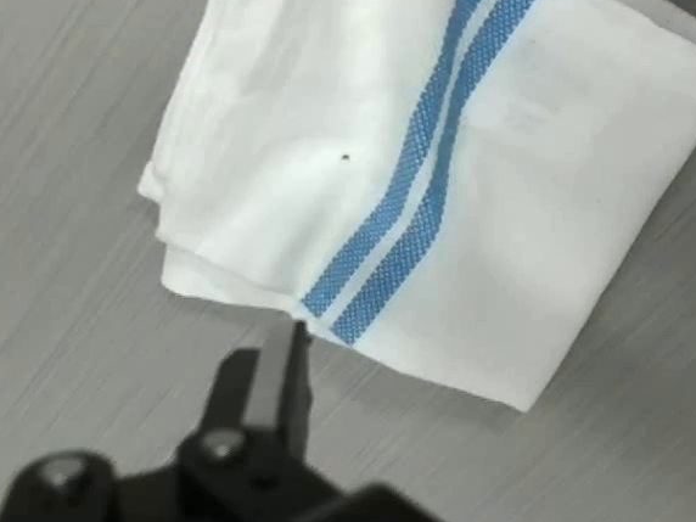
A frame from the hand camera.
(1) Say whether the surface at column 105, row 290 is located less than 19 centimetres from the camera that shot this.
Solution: no
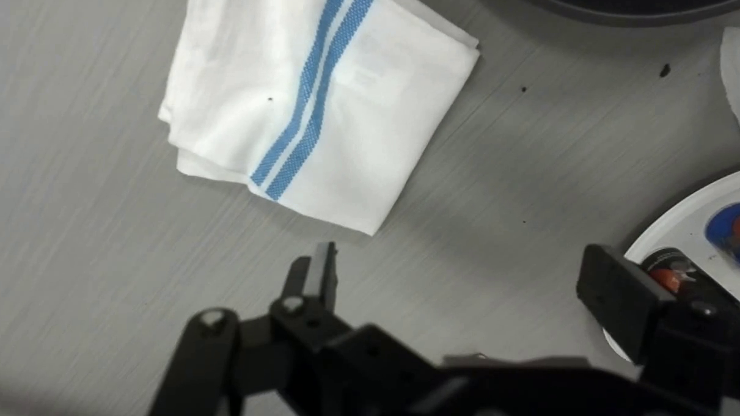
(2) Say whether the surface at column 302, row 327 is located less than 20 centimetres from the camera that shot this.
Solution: yes
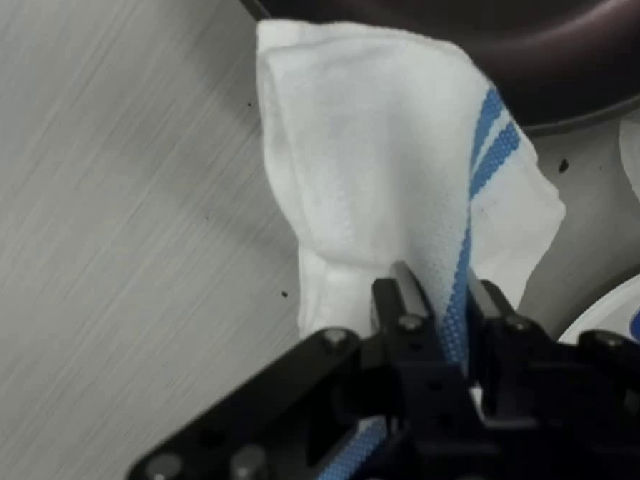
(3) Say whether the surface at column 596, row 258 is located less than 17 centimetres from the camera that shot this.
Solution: no
